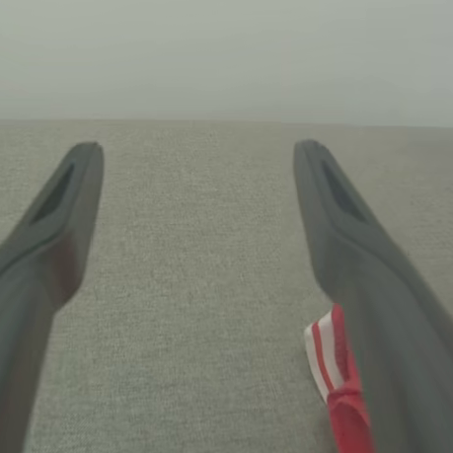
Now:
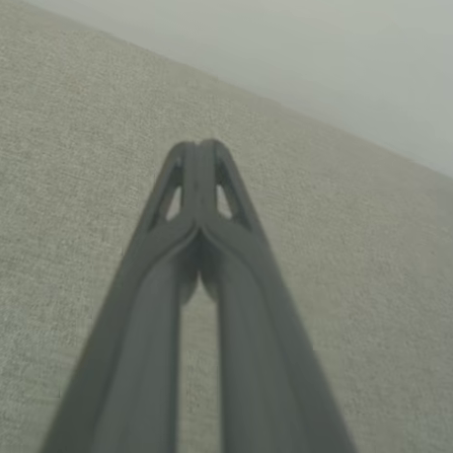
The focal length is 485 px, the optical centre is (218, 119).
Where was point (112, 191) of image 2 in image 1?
[97, 256]
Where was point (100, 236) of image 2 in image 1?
[94, 297]
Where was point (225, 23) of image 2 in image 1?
[178, 69]
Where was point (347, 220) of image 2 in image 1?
hidden
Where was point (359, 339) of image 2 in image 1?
hidden
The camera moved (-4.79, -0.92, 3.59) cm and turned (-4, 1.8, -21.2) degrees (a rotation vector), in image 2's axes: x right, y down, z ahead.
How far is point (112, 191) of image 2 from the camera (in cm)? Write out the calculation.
Same point in image 1: (97, 256)
Lens distortion: small
Corrected for the turn = (97, 256) rotated by (4, -1.8, 21.2) degrees = (48, 167)
Shift in x = 48 - 112 = -64 px
Pixels from centre = 48 - 218 = -170 px
Depth = (focal length * move right - pixels from centre * move ahead) / shift = (485 * (-4.79) - (-170) * 3.59) / (-64) = (-2323.15 - (-610.3)) / (-64) = -1712.85 / (-64) = 26.8 cm
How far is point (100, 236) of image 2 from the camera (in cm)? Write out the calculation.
Same point in image 1: (94, 297)
Lens distortion: small
Corrected for the turn = (94, 297) rotated by (4, -1.8, 21.2) degrees = (31, 203)
Shift in x = 31 - 100 = -69 px
Pixels from centre = 31 - 218 = -187 px
Depth = (focal length * move right - pixels from centre * move ahead) / shift = (485 * (-4.79) - (-187) * 3.59) / (-69) = (-2323.15 - (-671.33)) / (-69) = -1651.82 / (-69) = 23.9 cm
